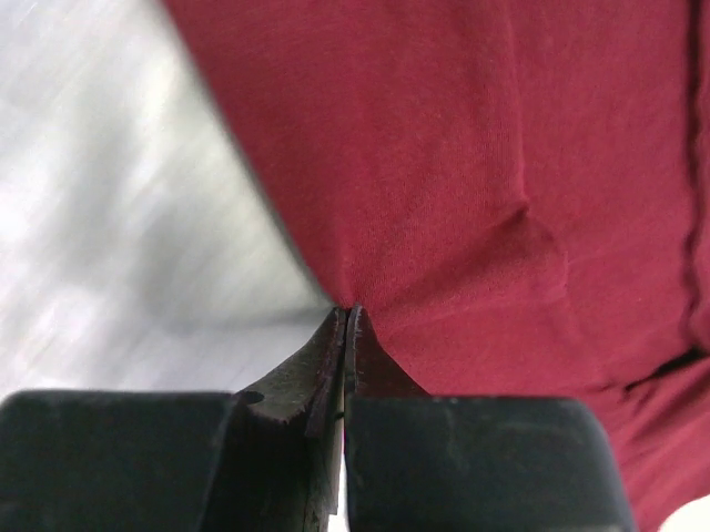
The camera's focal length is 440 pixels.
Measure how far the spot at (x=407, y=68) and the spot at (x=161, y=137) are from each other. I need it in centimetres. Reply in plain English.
Roughly 7.0 centimetres.

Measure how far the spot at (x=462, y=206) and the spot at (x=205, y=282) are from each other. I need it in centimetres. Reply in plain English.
Roughly 8.6 centimetres.

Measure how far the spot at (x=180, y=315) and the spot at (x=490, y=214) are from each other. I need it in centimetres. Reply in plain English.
Roughly 10.9 centimetres.

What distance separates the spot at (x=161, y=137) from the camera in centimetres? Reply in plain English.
10.5 centimetres or so.

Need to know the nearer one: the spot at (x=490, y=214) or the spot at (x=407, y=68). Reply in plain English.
The nearer one is the spot at (x=407, y=68).

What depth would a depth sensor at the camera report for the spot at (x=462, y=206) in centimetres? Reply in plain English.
The spot at (x=462, y=206) sits about 15.0 centimetres away.

